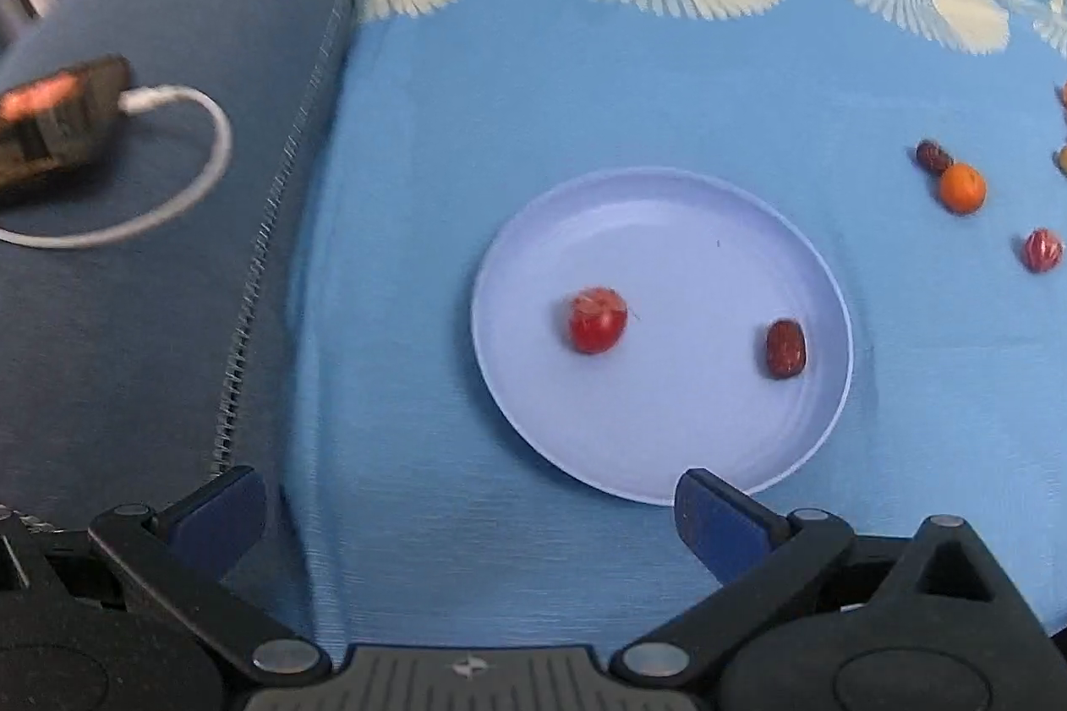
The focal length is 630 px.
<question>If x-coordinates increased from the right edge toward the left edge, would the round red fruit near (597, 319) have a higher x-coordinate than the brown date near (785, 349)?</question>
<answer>yes</answer>
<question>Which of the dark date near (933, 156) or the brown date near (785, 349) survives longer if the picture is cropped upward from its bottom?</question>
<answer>the dark date</answer>
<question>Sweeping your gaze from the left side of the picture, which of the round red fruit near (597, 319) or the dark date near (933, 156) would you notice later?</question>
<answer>the dark date</answer>
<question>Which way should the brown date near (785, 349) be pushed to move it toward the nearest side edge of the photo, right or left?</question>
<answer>right</answer>
